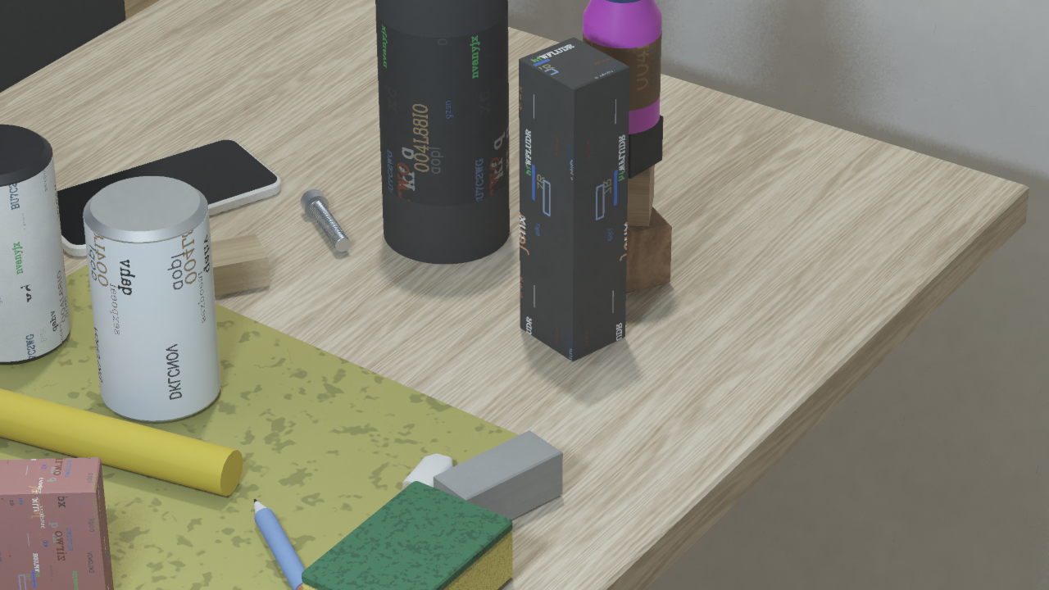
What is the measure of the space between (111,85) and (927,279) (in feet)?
1.843

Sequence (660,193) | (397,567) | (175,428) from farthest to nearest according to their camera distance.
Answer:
(660,193) → (175,428) → (397,567)

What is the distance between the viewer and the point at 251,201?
179.9 centimetres

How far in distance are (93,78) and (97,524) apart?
0.588 meters

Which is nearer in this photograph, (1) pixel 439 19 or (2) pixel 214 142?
(1) pixel 439 19

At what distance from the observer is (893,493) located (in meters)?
2.117

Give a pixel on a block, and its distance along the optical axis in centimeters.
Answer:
(507, 476), 150.9 centimeters

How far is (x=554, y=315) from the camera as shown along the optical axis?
1648 millimetres

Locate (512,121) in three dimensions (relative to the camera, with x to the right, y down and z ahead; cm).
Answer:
(-0.8, -11.1, 188.7)

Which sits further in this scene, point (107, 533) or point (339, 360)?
point (339, 360)

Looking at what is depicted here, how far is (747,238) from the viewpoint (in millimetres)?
1764

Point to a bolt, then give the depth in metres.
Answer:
[324, 219], 1.761 metres

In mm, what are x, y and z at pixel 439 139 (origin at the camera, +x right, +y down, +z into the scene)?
(-49, -89, 1695)

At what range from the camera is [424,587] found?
55.89 inches

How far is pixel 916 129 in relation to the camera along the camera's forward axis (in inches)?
77.16

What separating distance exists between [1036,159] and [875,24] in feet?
0.453

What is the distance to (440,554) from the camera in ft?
4.729

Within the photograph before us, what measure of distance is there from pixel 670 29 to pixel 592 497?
1.904 ft

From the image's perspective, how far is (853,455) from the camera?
2.122 m
